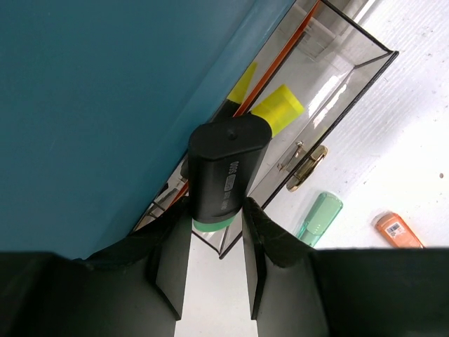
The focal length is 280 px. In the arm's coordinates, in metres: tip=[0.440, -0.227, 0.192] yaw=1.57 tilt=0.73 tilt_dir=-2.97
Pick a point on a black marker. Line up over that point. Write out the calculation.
Black marker: pixel (226, 169)
Where the gripper would land: (215, 202)
Gap right in the picture: about 0.013 m
Gap up in the picture: about 0.027 m
Picture right, in the arm's axes = (cos(yaw), sin(yaw)) = (cos(1.57), sin(1.57)) = (0.001, 1.000)
Picture up, in the arm's axes = (-sin(yaw), cos(yaw)) = (-1.000, 0.001)
Move = gap right * picture right + gap up * picture up = 0.013 * (0.001, 1.000) + 0.027 * (-1.000, 0.001) = (-0.027, 0.013) m
New position = tip + move = (0.440, -0.227) + (-0.027, 0.013) = (0.413, -0.214) m
Distance to move = sqrt((-0.027)^2 + 0.013^2) = 0.030 m
Lined up before moving (within 0.02 m)? 0.030 >= 0.02, so no
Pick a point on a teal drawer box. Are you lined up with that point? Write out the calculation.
Teal drawer box: pixel (85, 105)
Where the gripper would land: (215, 202)
Gap right in the picture: about -0.028 m
Gap up in the picture: about 0.048 m
Picture right, in the arm's axes = (cos(yaw), sin(yaw)) = (cos(1.57), sin(1.57)) = (0.001, 1.000)
Picture up, in the arm's axes = (-sin(yaw), cos(yaw)) = (-1.000, 0.001)
Move = gap right * picture right + gap up * picture up = -0.028 * (0.001, 1.000) + 0.048 * (-1.000, 0.001) = (-0.048, -0.028) m
New position = tip + move = (0.440, -0.227) + (-0.048, -0.028) = (0.392, -0.255) m
Distance to move = sqrt((-0.048)^2 + (-0.028)^2) = 0.056 m
Lined up (within 0.02 m)? 0.056 >= 0.02, so no
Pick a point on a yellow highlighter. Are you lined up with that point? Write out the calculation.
Yellow highlighter: pixel (280, 108)
Where the gripper would land: (215, 202)
Gap right in the picture: about 0.035 m
Gap up in the picture: about 0.053 m
Picture right, in the arm's axes = (cos(yaw), sin(yaw)) = (cos(1.57), sin(1.57)) = (0.001, 1.000)
Picture up, in the arm's axes = (-sin(yaw), cos(yaw)) = (-1.000, 0.001)
Move = gap right * picture right + gap up * picture up = 0.035 * (0.001, 1.000) + 0.053 * (-1.000, 0.001) = (-0.053, 0.035) m
New position = tip + move = (0.440, -0.227) + (-0.053, 0.035) = (0.387, -0.192) m
Distance to move = sqrt((-0.053)^2 + 0.035^2) = 0.064 m
Lined up (within 0.02 m)? 0.064 >= 0.02, so no
